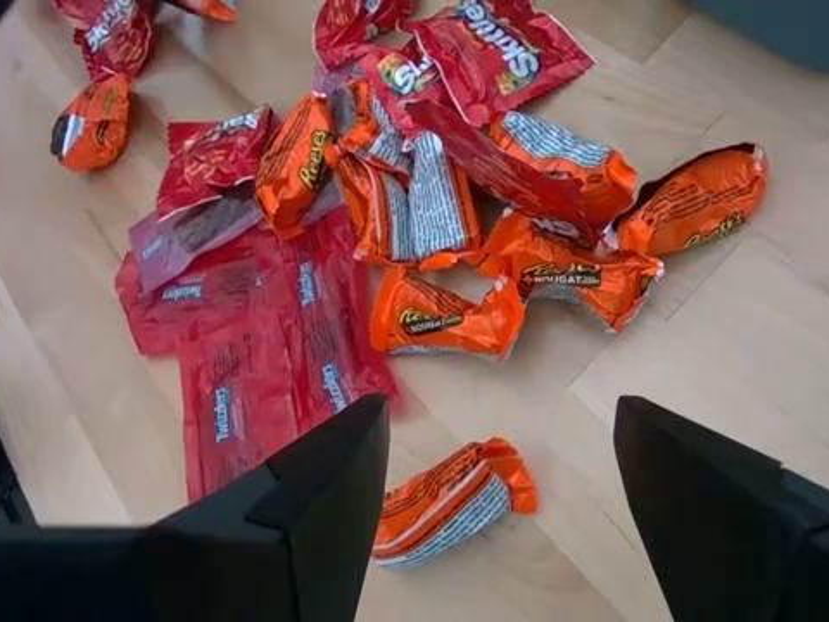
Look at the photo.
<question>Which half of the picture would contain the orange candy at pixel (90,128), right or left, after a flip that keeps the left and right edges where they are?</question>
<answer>left</answer>
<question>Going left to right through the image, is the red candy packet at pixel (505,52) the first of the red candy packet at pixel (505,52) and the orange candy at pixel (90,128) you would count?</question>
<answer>no</answer>
